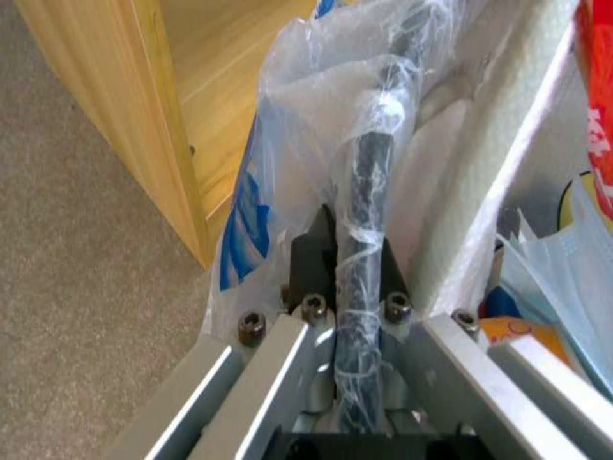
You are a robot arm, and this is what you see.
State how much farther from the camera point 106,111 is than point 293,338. Approximately 285 mm.
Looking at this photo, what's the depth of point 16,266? Approximately 389 mm.
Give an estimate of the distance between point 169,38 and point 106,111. Approximately 131 mm.
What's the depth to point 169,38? Approximately 445 mm.
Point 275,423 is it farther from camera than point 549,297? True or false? False.
